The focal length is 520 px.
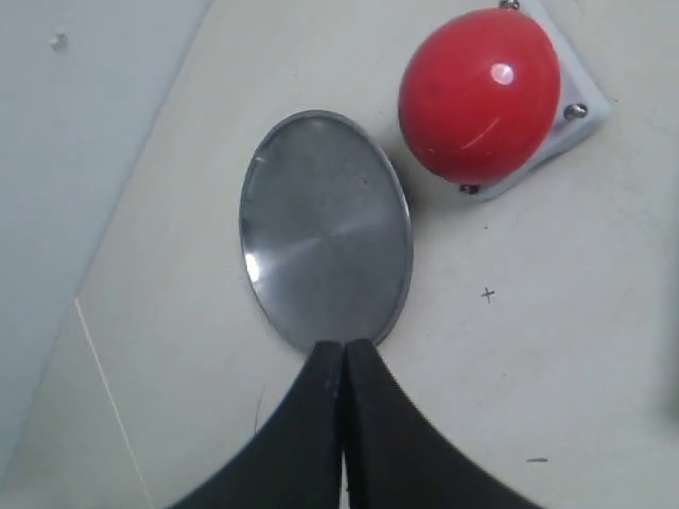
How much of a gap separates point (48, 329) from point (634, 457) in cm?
91.8

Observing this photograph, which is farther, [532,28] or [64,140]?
[64,140]

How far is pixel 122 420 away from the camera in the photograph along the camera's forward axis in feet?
2.687

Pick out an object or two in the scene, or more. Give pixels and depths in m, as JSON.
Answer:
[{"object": "steel plate", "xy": [324, 227], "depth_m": 0.437}, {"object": "red button", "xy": [480, 95], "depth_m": 0.247}]

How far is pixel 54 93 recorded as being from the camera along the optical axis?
50.3 centimetres

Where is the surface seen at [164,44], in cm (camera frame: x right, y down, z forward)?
(-17.2, -19.0, 52.4)

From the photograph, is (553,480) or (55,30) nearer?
(553,480)

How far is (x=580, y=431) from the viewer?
30.1 cm

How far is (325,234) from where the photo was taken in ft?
1.432

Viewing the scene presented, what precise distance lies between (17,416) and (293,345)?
3.352 feet

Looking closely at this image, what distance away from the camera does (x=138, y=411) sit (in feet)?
2.532

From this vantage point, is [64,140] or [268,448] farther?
[64,140]

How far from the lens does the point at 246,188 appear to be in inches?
19.12

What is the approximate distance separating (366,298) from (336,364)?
297 mm

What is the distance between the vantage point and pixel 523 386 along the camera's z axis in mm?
323

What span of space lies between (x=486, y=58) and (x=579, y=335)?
0.161m

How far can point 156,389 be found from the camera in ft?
2.355

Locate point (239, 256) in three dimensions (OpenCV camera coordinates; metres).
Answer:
(-0.101, 0.021, 0.537)
